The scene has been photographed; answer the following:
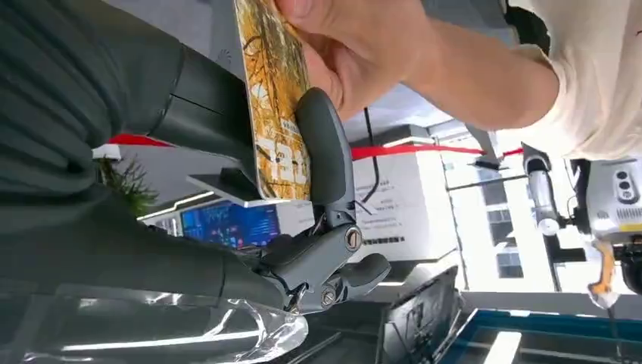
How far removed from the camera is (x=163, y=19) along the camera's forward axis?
177.0 cm

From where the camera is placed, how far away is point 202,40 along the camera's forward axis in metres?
2.051

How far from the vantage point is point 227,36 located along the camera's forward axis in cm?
118.4

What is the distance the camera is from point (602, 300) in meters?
1.402
